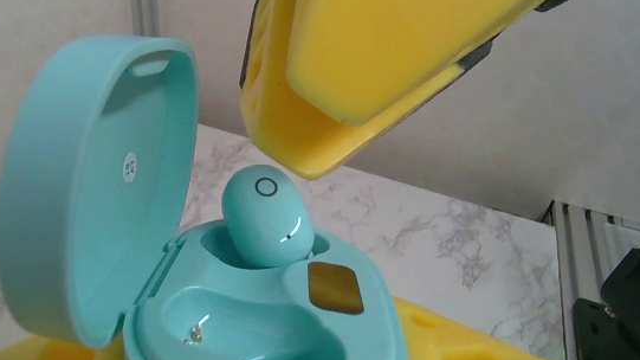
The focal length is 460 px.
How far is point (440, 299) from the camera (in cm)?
51.9
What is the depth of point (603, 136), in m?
0.62
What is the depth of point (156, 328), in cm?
5.8
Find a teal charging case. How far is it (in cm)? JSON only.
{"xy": [179, 299], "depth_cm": 6.6}
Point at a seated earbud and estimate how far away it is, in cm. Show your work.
Position in the image: (266, 213)
Opposite edges: (227, 228), (304, 204)
Size in the image = sqrt((304 - 227)**2 + (228 - 204)**2) = 81 px
True size ~ 1.5 cm
Depth = focal length * true size / size in the image = 460 * 1.5 / 81 = 8.5 cm
